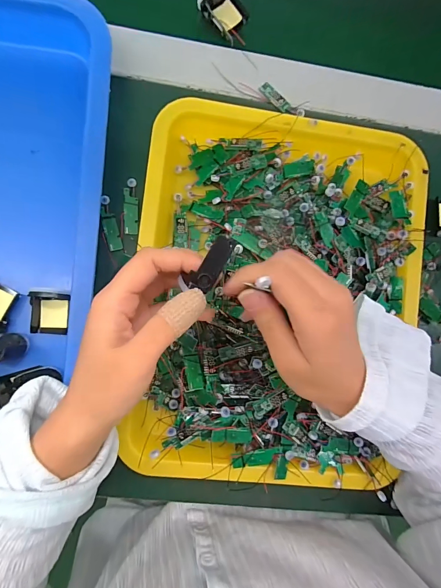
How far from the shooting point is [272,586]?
0.213m

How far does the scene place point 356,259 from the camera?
0.970 ft

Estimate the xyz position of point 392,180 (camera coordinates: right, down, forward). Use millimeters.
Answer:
(170, -112, 323)

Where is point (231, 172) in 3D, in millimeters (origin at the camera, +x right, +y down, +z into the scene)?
(10, -113, 304)

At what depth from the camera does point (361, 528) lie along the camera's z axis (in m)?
0.289

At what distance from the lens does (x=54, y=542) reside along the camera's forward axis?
0.723 feet

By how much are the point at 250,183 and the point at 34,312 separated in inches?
9.03

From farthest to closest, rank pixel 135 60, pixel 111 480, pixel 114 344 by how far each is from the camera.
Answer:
pixel 135 60
pixel 111 480
pixel 114 344

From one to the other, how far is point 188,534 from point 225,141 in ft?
1.178

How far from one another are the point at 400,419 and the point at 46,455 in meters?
0.224

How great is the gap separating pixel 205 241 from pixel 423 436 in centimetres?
23.5

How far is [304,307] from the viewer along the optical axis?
173 mm

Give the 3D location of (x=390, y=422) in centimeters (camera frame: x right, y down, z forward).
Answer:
(11.3, 8.5, 21.2)

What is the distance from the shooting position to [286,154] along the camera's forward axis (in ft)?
1.040

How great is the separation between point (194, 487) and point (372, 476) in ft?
0.525

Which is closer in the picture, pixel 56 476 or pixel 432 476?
pixel 56 476

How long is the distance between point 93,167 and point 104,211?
4.5 centimetres

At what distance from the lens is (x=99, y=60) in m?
0.277

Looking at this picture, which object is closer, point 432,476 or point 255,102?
point 432,476

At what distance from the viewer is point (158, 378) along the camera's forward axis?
11.62 inches

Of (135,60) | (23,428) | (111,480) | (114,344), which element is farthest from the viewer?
(135,60)

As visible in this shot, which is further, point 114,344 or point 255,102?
point 255,102

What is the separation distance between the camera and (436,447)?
0.760 feet
